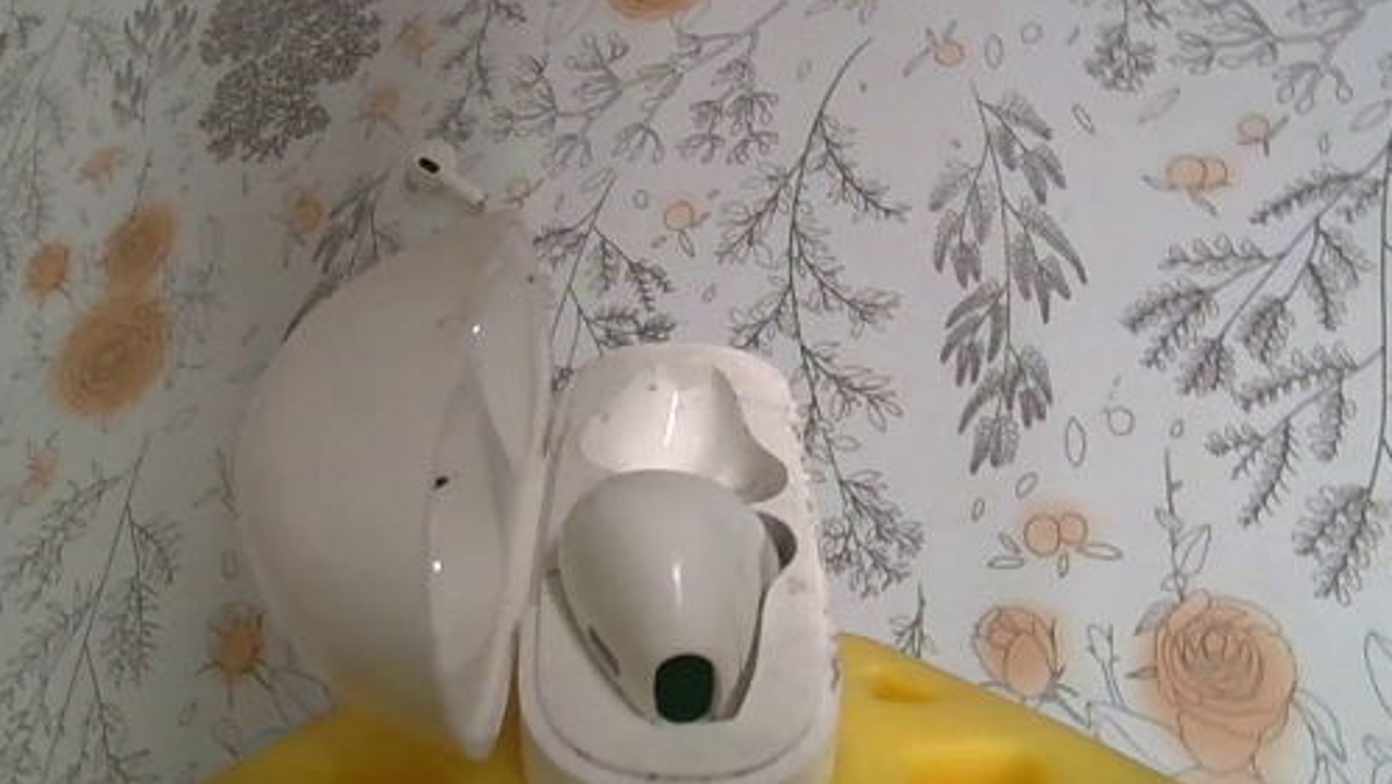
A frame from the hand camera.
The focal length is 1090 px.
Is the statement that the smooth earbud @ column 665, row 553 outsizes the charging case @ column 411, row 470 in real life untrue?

Yes

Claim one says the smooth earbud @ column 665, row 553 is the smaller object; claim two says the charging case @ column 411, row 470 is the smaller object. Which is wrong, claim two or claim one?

Claim two

